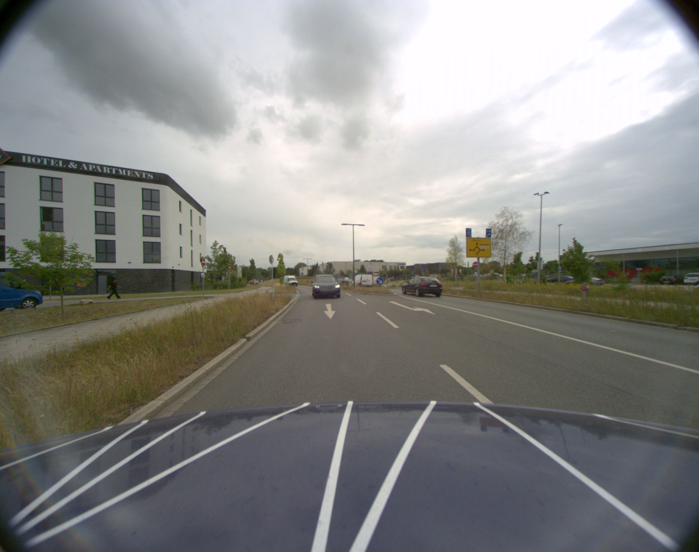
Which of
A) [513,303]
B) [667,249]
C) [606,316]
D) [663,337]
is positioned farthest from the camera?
[667,249]

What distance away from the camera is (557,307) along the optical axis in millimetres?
10315

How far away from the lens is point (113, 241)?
2793cm

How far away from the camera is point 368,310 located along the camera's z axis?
37.7ft

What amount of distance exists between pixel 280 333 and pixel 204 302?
1076cm

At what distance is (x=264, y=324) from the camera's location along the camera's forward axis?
26.4 feet

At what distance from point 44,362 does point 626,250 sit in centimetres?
7049

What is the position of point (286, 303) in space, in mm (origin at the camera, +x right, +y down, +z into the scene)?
(-3542, 1380, 13474)

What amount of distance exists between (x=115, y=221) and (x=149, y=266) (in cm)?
591

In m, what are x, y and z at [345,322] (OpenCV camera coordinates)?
(-0.18, 1.53, 8.62)

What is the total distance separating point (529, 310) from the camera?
1107 centimetres

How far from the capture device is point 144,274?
2903 cm

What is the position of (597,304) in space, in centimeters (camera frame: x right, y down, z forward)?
(1013, 105, 1007)

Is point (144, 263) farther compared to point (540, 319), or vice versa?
point (144, 263)

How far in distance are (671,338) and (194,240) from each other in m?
47.3

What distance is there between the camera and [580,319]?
887cm

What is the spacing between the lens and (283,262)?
42784 mm

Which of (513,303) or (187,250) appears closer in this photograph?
(513,303)

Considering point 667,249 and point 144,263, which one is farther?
point 667,249

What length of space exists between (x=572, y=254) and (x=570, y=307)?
1675 centimetres

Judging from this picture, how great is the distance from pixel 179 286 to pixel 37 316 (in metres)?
20.9

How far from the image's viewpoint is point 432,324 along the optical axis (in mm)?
7871

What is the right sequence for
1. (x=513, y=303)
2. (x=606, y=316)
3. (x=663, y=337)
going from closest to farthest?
1. (x=663, y=337)
2. (x=606, y=316)
3. (x=513, y=303)
